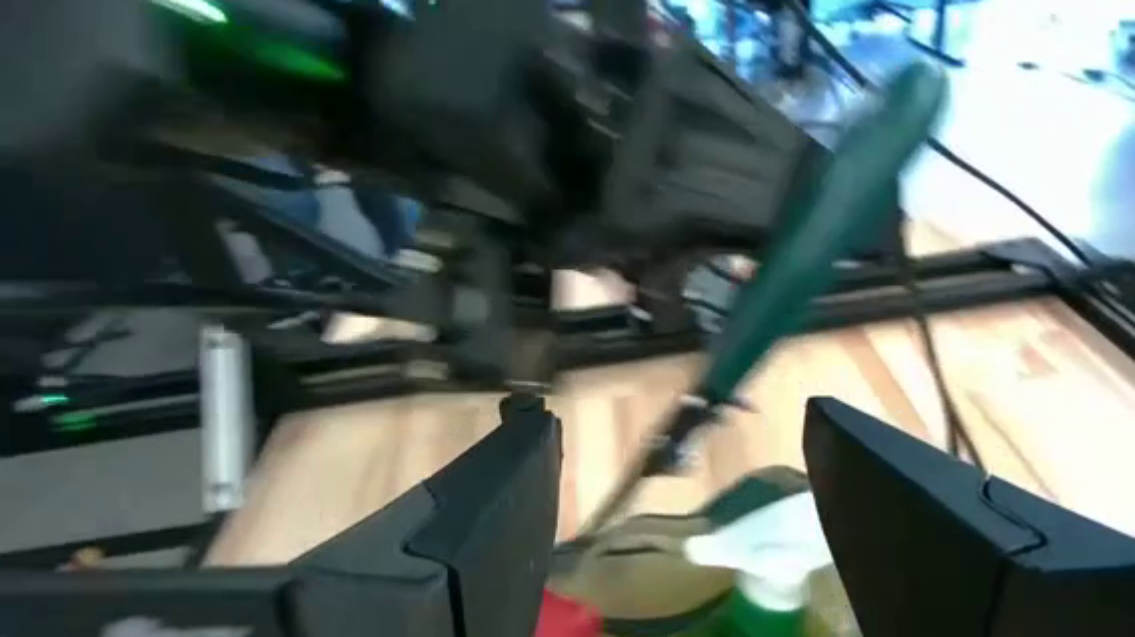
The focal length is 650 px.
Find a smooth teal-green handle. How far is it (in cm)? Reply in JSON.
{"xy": [836, 214], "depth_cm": 14.3}
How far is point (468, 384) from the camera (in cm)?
17.6
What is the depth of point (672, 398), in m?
0.547
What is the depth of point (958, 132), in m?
3.052
